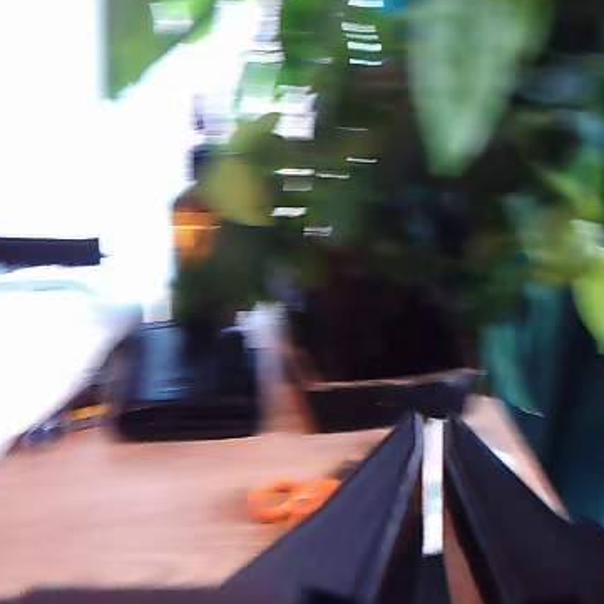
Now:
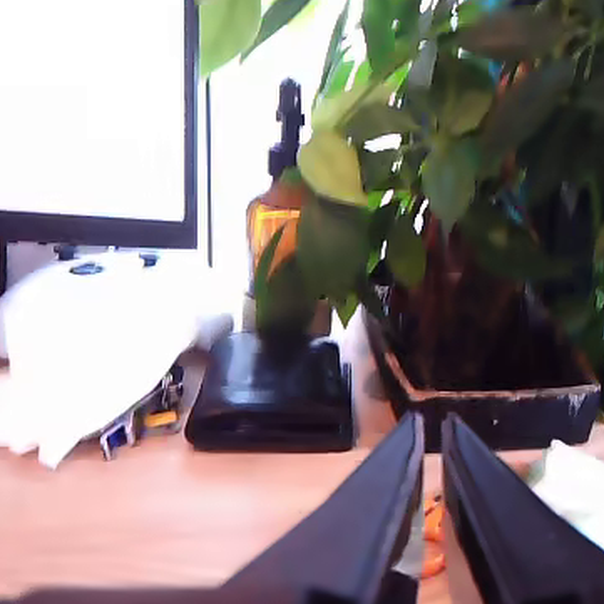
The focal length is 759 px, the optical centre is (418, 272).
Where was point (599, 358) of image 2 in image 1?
[483, 346]
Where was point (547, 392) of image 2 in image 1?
[439, 377]
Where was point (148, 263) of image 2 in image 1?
hidden
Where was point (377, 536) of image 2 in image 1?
on the gripper
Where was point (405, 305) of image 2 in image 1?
[309, 300]
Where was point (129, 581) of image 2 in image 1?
[60, 568]
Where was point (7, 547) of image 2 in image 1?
out of view
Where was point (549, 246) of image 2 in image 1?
[433, 251]
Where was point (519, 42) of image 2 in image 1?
[394, 85]
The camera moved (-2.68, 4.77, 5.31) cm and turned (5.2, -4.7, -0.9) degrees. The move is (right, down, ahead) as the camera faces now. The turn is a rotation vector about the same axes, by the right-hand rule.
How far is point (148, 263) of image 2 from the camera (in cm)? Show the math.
Match in image 1: hidden, so can't triangulate
Depth by eye ≈ 54.4 cm
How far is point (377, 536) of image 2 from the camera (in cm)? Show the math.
Match in image 1: it moves with the camera, so can't triangulate
Depth by eye ≈ 8.9 cm
